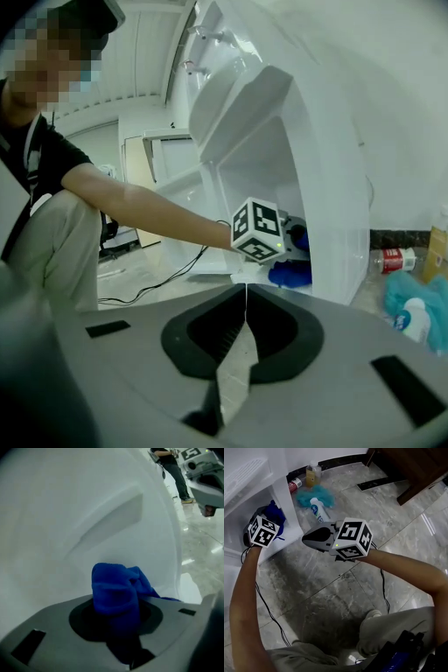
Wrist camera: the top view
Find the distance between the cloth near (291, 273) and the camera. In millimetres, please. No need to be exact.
241 millimetres
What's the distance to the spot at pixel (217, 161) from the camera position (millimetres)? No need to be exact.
331 millimetres
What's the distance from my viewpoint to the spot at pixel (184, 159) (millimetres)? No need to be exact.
754 millimetres
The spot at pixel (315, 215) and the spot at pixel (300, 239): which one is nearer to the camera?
the spot at pixel (315, 215)
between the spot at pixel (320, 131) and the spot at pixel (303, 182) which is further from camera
the spot at pixel (303, 182)
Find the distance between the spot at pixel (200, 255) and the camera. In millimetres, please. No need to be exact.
496 millimetres
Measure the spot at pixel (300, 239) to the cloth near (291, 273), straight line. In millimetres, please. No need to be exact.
74 millimetres
